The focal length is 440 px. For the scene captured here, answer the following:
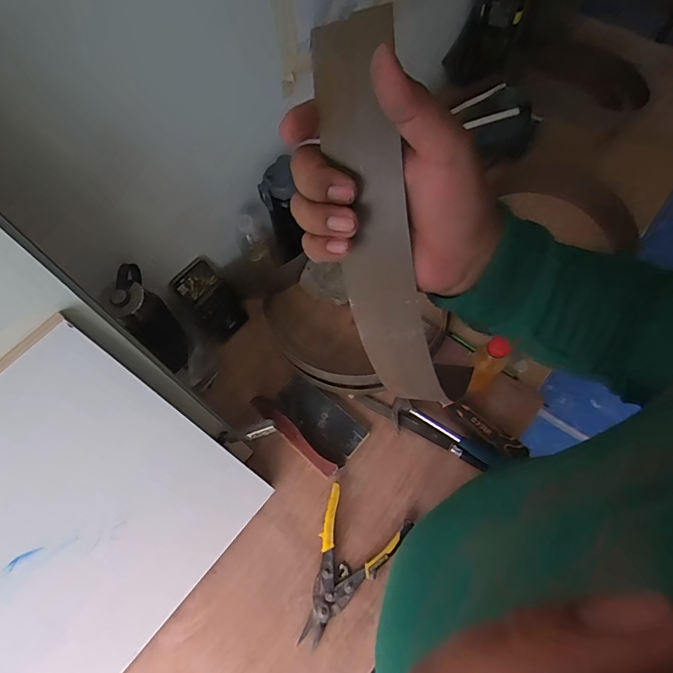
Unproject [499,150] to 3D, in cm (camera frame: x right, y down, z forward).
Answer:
(39.1, -44.8, 105.5)

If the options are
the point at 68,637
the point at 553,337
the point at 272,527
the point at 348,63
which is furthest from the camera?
the point at 272,527

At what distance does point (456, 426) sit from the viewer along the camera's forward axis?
76.8 centimetres

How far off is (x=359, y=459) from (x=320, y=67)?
643 millimetres

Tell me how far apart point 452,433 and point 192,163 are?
2.153ft

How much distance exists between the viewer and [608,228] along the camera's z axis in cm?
103.7

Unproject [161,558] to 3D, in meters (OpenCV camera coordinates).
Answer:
(-0.276, 0.350, 0.689)

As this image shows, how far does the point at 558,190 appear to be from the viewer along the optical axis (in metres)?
1.004

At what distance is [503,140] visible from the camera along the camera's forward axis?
40.06 inches

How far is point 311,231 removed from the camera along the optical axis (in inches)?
10.22

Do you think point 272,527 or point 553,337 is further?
point 272,527

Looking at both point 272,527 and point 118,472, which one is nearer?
point 118,472

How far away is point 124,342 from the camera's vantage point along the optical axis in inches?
19.43

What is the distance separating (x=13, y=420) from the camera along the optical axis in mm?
586

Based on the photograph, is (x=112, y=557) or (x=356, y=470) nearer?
(x=112, y=557)

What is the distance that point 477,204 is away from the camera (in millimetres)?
240

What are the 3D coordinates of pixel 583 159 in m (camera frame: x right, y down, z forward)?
(0.627, -0.449, 1.114)

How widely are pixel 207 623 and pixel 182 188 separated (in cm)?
72.8

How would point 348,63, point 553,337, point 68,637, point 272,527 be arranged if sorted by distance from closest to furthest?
point 348,63 < point 553,337 < point 68,637 < point 272,527

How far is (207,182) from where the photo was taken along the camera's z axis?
0.775m

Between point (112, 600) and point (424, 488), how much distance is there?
1.666 feet

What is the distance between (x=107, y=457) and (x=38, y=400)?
5.03 inches

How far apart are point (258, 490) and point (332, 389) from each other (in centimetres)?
21.8
